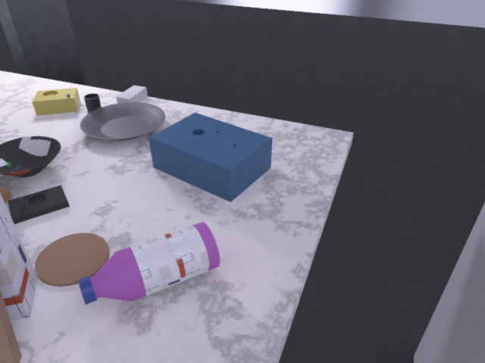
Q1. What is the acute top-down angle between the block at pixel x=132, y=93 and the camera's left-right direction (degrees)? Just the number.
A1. 70

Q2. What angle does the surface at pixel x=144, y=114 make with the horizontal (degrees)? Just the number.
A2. 24

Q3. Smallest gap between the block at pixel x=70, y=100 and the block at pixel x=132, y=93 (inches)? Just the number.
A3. 4

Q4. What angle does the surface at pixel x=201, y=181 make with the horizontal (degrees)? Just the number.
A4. 90

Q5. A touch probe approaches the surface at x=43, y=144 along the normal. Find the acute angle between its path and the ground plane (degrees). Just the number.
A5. 47

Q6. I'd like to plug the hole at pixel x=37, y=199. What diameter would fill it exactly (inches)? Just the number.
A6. 1

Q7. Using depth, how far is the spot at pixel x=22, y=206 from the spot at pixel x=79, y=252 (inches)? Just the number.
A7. 6

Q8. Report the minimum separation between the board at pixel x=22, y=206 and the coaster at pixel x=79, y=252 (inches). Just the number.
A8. 3

